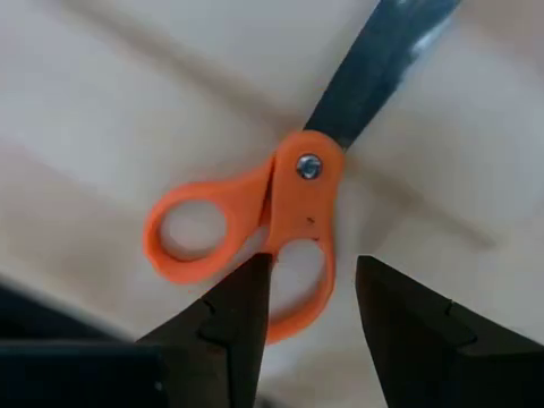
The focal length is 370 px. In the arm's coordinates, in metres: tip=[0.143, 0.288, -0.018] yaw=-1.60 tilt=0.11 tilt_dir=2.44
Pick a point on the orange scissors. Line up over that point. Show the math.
Orange scissors: pixel (277, 197)
Where the gripper would land: (314, 268)
Gap right in the image ~ -0.012 m
Gap up in the image ~ 0.025 m
Image right, in the arm's axes = (cos(yaw), sin(yaw)) = (cos(-1.60), sin(-1.60)) = (-0.029, -1.000)
Image up, in the arm's axes = (-sin(yaw), cos(yaw)) = (1.000, -0.029)
Move = gap right * image right + gap up * image up = -0.012 * (-0.029, -1.000) + 0.025 * (1.000, -0.029) = (0.025, 0.011) m
Target = tip + move = (0.143, 0.288) + (0.025, 0.011) = (0.168, 0.299) m
Length of the move = sqrt(0.025**2 + 0.011**2) = 0.027 m
Lined up to begin with (within 0.02 m)? 0.027 >= 0.02, so no
